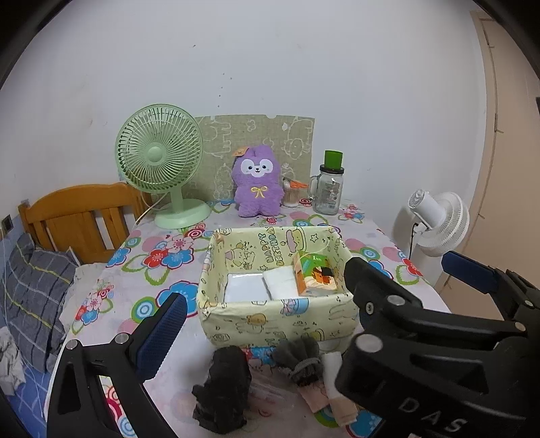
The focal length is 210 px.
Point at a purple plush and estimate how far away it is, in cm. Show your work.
Location: (255, 170)
Opposite edges: (236, 184), (279, 179)
Size in the image = sqrt((279 - 236)^2 + (184 - 179)^2) = 43 px
Actual size: about 12.1 cm
Depth = focal length * actual size / size in the image = 210 * 12.1 / 43 = 59.1 cm
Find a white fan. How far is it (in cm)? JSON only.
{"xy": [443, 213], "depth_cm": 60.1}
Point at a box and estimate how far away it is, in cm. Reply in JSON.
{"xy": [314, 276], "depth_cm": 28.6}
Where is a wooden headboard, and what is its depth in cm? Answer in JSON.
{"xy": [104, 198], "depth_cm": 56.8}
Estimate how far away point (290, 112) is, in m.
0.566
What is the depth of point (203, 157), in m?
0.606
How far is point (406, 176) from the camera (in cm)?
72.0
